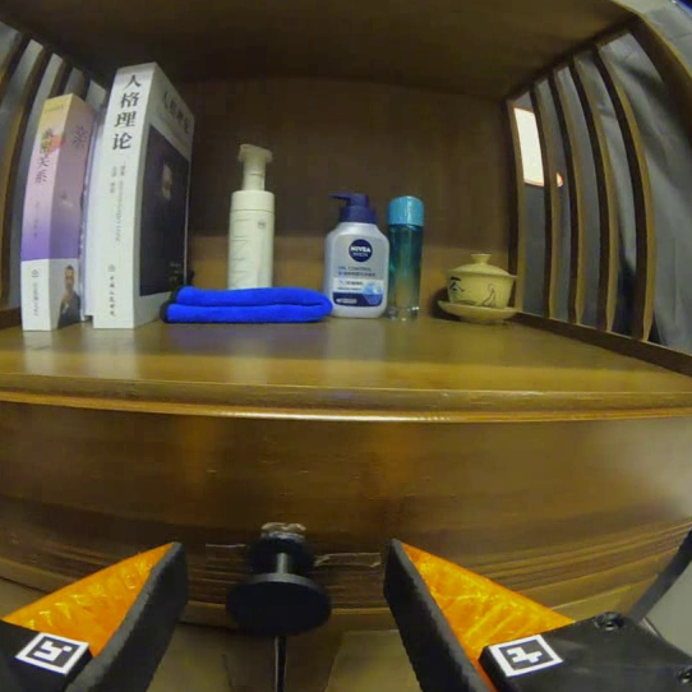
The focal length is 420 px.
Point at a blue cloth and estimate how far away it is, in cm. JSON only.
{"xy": [247, 299], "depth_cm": 33.0}
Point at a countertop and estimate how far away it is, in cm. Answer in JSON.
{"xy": [313, 360], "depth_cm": 19.4}
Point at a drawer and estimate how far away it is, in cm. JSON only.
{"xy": [287, 485], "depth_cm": 15.2}
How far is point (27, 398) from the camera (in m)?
0.145
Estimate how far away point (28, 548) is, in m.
0.165
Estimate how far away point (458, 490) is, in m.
0.153
